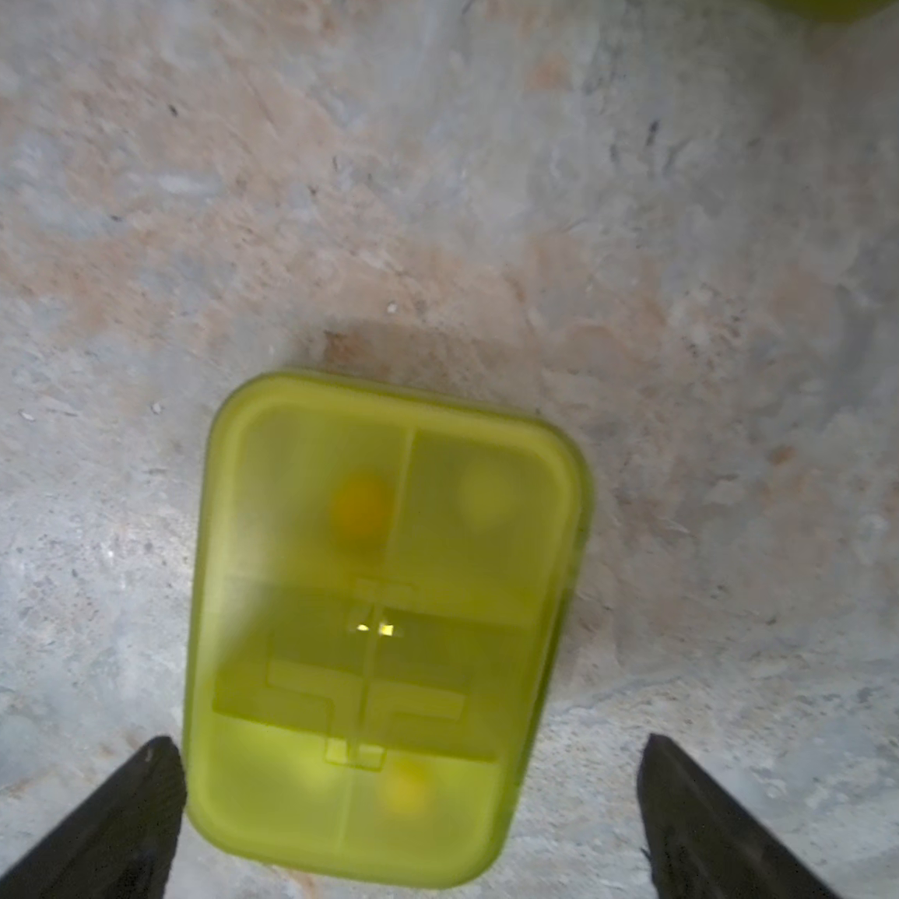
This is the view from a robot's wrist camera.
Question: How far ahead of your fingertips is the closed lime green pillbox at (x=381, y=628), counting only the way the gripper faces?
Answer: Approximately 13 millimeters.

